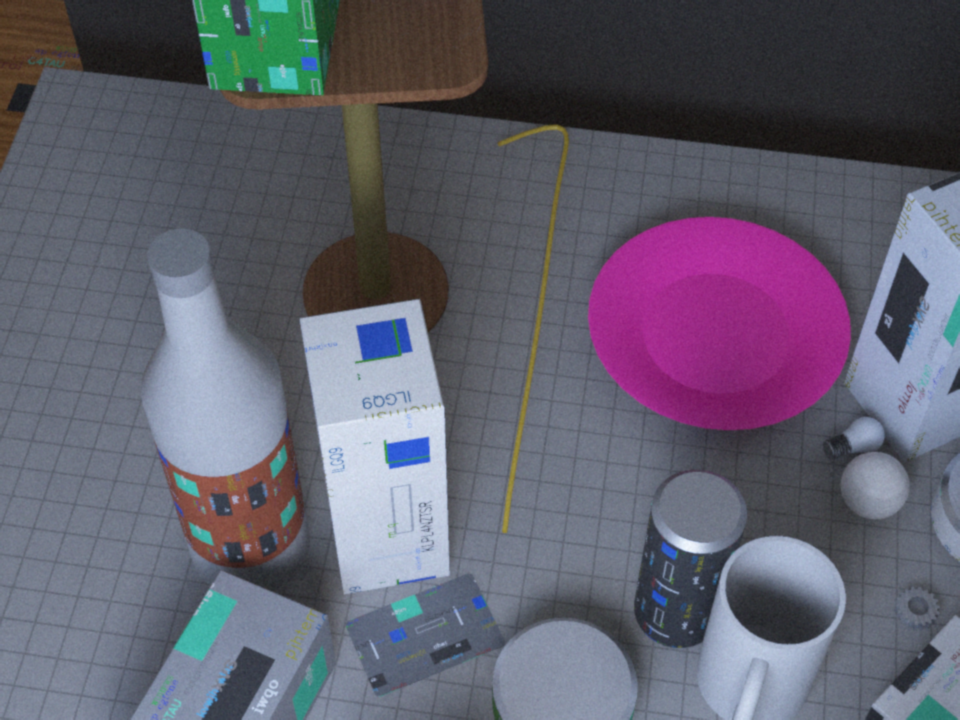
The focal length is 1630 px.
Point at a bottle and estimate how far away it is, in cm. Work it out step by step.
Pixel: (221, 426)
Edges: (149, 424), (284, 398)
Size in the image = √((284 − 149)² + (424 − 398)²) = 137 px
Actual size ≈ 7.3 cm
Depth = focal length × actual size / size in the image = 1630 × 7.3 / 137 = 86.9 cm
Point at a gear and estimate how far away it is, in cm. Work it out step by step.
Pixel: (914, 618)
Edges: (897, 598), (936, 618)
Size in the image = √((936 − 897)² + (618 − 598)²) = 44 px
Actual size ≈ 2.6 cm
Depth = focal length × actual size / size in the image = 1630 × 2.6 / 44 = 96.3 cm
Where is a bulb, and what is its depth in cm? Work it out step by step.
Pixel: (856, 439)
Edges: (823, 443), (883, 431)
Size in the image = √((883 − 823)² + (443 − 431)²) = 61 px
Actual size ≈ 4.0 cm
Depth = focal length × actual size / size in the image = 1630 × 4.0 / 61 = 106.9 cm
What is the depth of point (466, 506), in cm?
105.7
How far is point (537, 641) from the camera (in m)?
0.965
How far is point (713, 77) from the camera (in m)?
1.289
